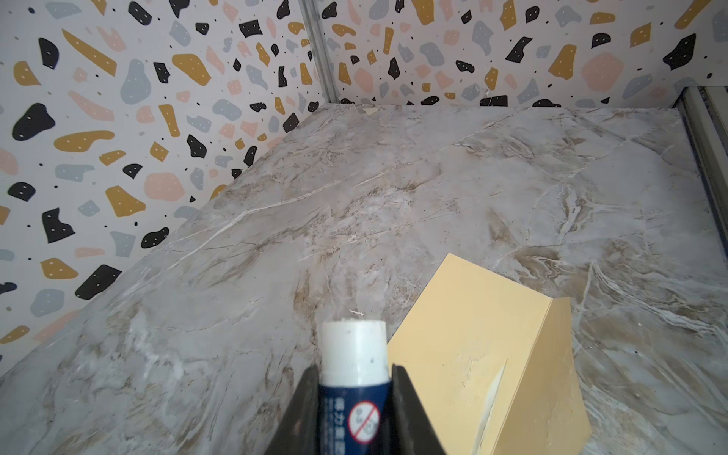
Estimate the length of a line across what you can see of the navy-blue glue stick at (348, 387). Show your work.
Actual size ≈ 2.1 cm
Opposite edges: (319, 387), (389, 387)
Size in pixels = 389 - 319 = 70 px
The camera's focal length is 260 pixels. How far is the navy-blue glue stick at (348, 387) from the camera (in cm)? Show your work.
Depth = focal length * actual size / size in pixels = 260 * 2.1 / 70 = 7.8 cm
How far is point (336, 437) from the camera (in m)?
0.063
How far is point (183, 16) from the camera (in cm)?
43.1
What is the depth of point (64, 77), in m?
0.342
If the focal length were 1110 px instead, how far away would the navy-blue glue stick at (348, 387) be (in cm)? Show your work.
Depth = focal length * actual size / size in pixels = 1110 * 2.1 / 70 = 33.3 cm
